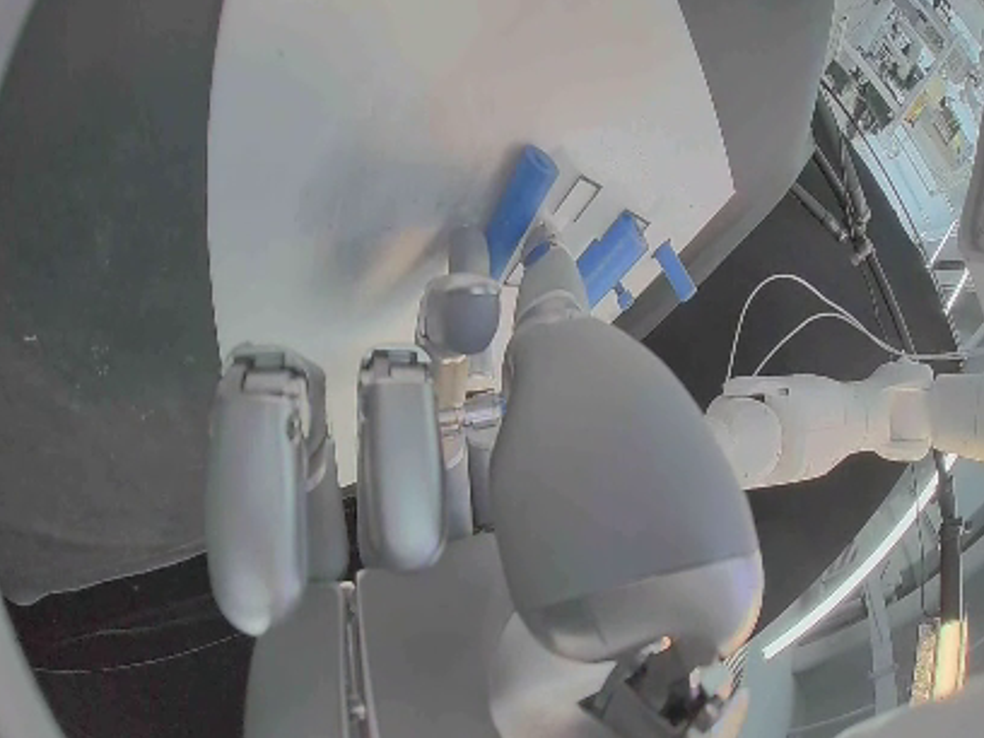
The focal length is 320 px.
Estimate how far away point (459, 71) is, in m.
0.075
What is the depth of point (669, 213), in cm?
22.9
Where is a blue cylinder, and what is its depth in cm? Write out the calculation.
Pixel: (621, 247)
Opposite edges: (594, 242), (626, 274)
Apparent span = sqrt((626 - 594)^2 + (274 - 242)^2) = 45 px
Physical span ≈ 2.3 cm
Depth = focal length * physical span / apparent span = 320 * 2.3 / 45 = 16.4 cm
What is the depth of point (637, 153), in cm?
14.9
